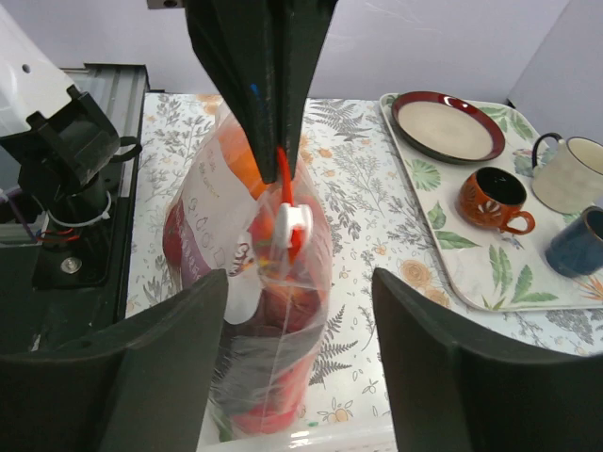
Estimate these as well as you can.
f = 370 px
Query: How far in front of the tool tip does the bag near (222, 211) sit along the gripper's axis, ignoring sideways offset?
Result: 5.7 cm
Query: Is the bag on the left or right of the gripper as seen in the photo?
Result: left
